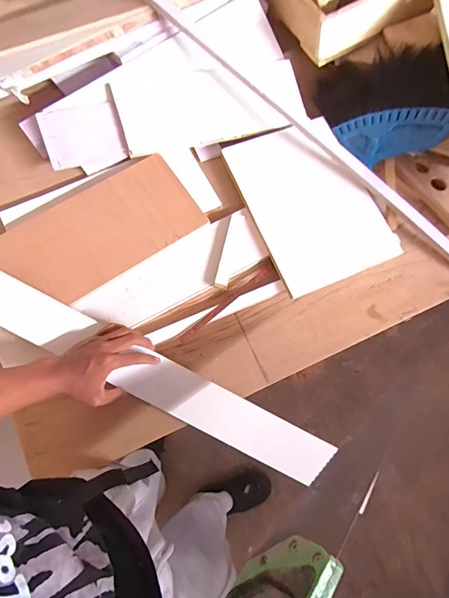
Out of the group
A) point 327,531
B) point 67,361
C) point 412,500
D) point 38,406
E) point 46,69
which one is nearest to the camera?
point 327,531

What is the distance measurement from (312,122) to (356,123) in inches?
3.66

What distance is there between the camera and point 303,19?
0.718 meters

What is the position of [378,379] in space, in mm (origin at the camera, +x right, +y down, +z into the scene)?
(581, 304, 1360)

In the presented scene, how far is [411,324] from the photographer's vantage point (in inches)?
56.45

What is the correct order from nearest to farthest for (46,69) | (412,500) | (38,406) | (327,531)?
(327,531)
(38,406)
(46,69)
(412,500)

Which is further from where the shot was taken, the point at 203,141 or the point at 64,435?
the point at 203,141

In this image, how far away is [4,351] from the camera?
0.637 meters

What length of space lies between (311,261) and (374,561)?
119.7 centimetres

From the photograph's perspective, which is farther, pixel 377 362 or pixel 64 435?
pixel 377 362

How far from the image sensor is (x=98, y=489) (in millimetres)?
459

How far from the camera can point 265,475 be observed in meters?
1.220

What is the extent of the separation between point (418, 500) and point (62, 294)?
135.0 cm

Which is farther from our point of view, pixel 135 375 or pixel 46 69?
pixel 46 69

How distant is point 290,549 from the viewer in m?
0.397

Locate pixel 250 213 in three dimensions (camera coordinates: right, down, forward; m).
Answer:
(0.052, -0.173, 0.728)

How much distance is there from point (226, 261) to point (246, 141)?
0.267 m

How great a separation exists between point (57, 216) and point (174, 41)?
0.426m

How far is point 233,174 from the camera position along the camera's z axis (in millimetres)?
748

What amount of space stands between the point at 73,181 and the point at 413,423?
4.376ft

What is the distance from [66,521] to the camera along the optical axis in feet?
1.285

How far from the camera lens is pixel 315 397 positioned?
1385mm

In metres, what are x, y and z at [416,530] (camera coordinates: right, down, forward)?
(0.671, 0.808, 1.259)
